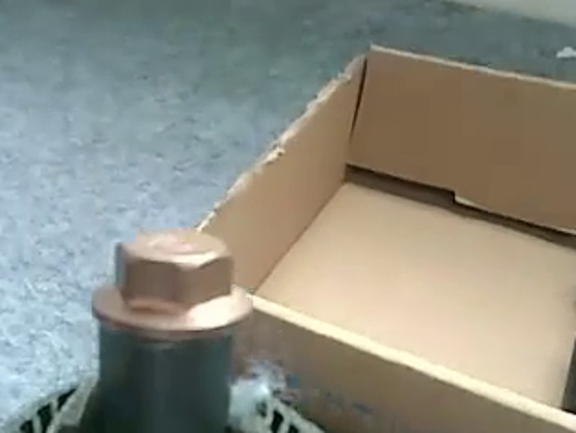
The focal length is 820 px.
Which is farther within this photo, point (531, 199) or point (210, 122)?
point (210, 122)

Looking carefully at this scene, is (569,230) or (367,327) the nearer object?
(367,327)

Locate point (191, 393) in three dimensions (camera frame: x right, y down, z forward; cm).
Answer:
(-1.2, 2.2, 10.1)

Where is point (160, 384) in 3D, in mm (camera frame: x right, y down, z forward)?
(-16, 21, 99)

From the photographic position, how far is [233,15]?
500mm

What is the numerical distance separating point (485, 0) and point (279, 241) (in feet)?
0.802

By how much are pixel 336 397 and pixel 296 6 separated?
1.042 feet

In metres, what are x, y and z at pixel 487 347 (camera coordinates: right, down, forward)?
(0.067, 0.045, 0.287)

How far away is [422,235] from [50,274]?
0.150m

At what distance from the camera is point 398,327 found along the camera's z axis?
11.63 inches

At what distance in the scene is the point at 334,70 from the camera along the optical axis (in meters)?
0.441

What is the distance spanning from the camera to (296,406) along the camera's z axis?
0.255 metres

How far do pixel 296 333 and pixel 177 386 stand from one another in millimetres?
133

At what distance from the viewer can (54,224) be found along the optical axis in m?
0.350

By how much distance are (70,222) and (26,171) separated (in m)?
0.050

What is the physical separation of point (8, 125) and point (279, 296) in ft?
0.630

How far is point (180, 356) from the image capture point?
98 mm

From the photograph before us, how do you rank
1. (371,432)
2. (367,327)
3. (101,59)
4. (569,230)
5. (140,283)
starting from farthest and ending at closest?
(101,59) → (569,230) → (367,327) → (371,432) → (140,283)

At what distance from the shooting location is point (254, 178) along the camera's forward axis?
0.288 m

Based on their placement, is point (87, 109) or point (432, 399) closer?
point (432, 399)

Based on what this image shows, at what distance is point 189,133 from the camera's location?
1.321 ft

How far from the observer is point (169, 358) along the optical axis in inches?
3.86

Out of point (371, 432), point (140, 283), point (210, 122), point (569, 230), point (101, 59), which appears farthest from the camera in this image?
point (101, 59)
